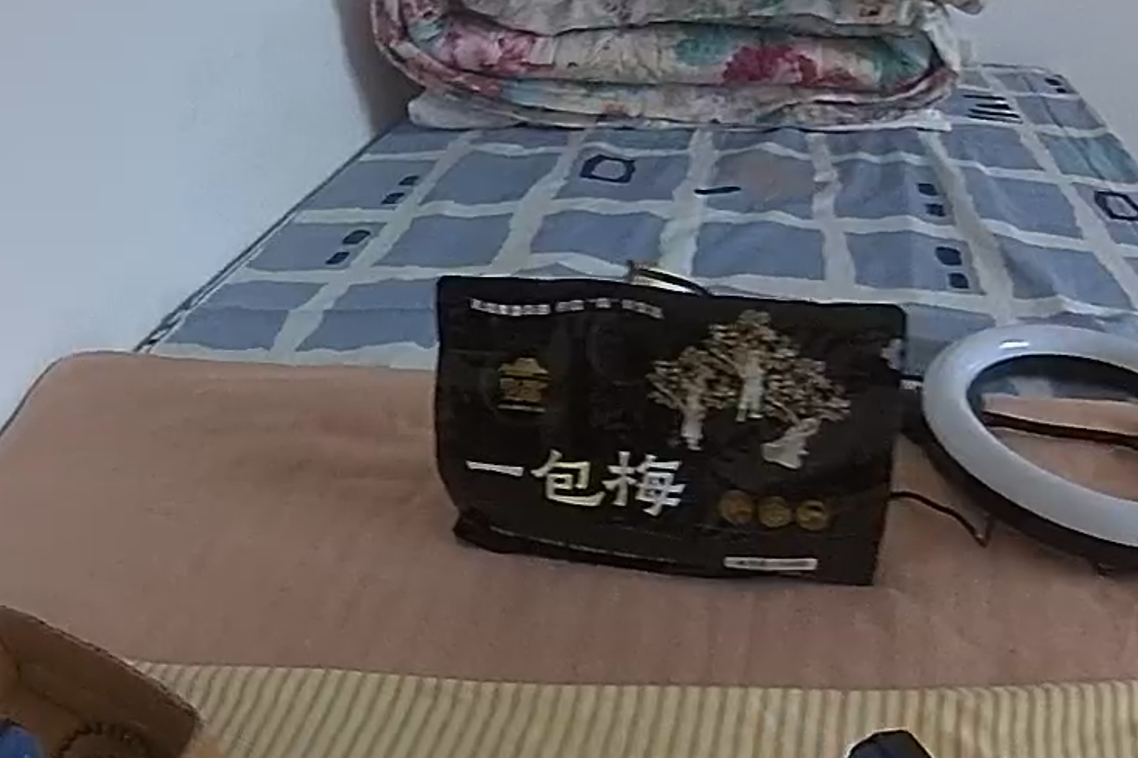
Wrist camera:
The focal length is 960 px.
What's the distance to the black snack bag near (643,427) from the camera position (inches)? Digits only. 18.4
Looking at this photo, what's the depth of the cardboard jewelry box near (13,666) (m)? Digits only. 0.467
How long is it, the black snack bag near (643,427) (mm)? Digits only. 231
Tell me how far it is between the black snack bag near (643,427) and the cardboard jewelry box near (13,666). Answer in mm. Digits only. 351
